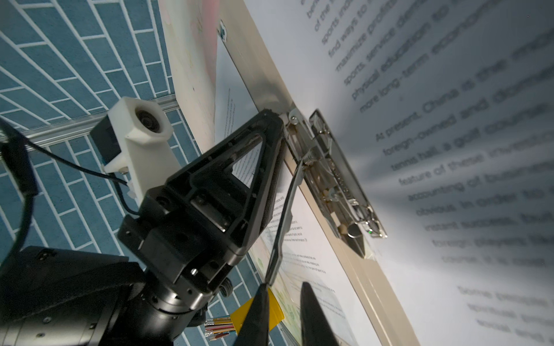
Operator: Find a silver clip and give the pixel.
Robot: (x=338, y=179)
